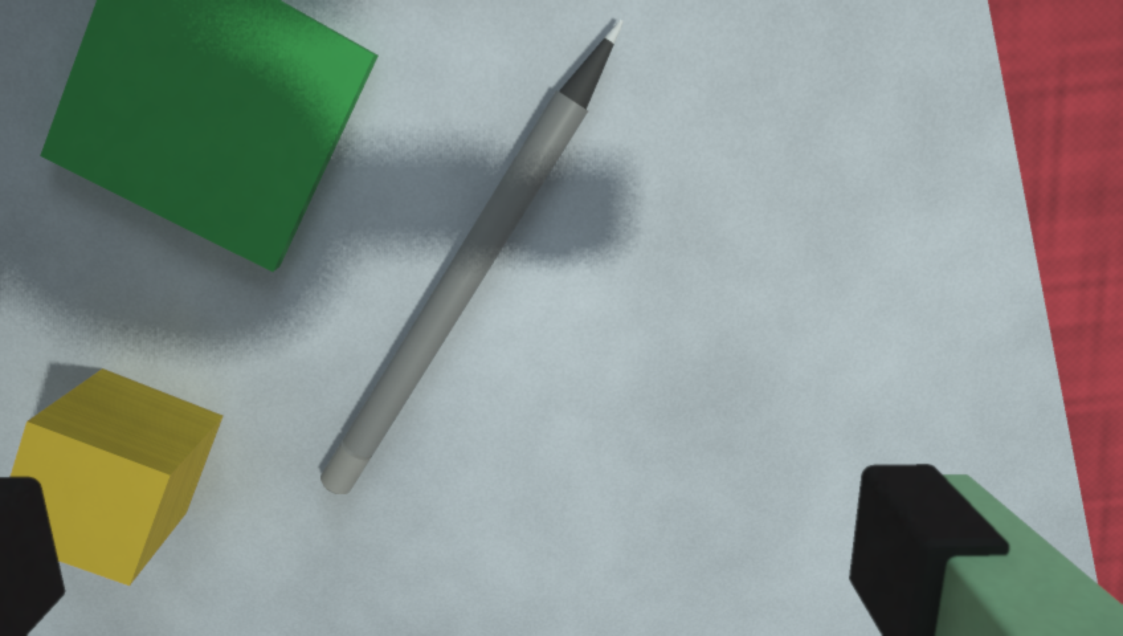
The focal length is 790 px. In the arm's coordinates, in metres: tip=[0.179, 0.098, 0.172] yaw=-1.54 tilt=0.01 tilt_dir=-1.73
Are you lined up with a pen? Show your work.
Pen: at (468, 269)
Spot straight below the gripper: (501, 272)
Offset right in the image ≈ -0.007 m
Offset up in the image ≈ 0.003 m
Image right, in the arm's axes = (cos(yaw), sin(yaw)) = (cos(-1.54), sin(-1.54)) = (0.031, -1.000)
Image up, in the arm's axes = (-sin(yaw), cos(yaw)) = (1.000, 0.031)
Move = offset right × image right + offset up × image up = -0.007 × (0.031, -1.000) + 0.003 × (1.000, 0.031) = (0.003, 0.007) m
Target = tip + move = (0.179, 0.098) + (0.003, 0.007) = (0.182, 0.105) m
Length of the move = √(0.003² + 0.007²) = 0.008 m
Lined up (within 0.02 m)? 0.008 < 0.02, so yes
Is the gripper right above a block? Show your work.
Block: at (115, 471)
Spot straight below the gripper: (501, 272)
Offset right in the image ≈ -0.081 m
Offset up in the image ≈ -0.035 m
Image right, in the arm's axes = (cos(yaw), sin(yaw)) = (cos(-1.54), sin(-1.54)) = (0.031, -1.000)
Image up, in the arm's axes = (-sin(yaw), cos(yaw)) = (1.000, 0.031)
Move = offset right × image right + offset up × image up = -0.081 × (0.031, -1.000) + (-0.035) × (1.000, 0.031) = (-0.038, 0.080) m
Target = tip + move = (0.179, 0.098) + (-0.038, 0.080) = (0.141, 0.178) m
Length of the move = √((-0.038)² + 0.080²) = 0.089 m
Lined up (within 0.02 m)? 0.089 ≥ 0.02, so no
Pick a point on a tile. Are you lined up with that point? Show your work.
Tile: at (209, 114)
Spot straight below the gripper: (501, 272)
Offset right in the image ≈ -0.061 m
Offset up in the image ≈ 0.037 m
Image right, in the arm's axes = (cos(yaw), sin(yaw)) = (cos(-1.54), sin(-1.54)) = (0.031, -1.000)
Image up, in the arm's axes = (-sin(yaw), cos(yaw)) = (1.000, 0.031)
Move = offset right × image right + offset up × image up = -0.061 × (0.031, -1.000) + 0.037 × (1.000, 0.031) = (0.035, 0.062) m
Target = tip + move = (0.179, 0.098) + (0.035, 0.062) = (0.214, 0.160) m
Length of the move = √(0.035² + 0.062²) = 0.071 m
Lined up (within 0.02 m)? 0.071 ≥ 0.02, so no
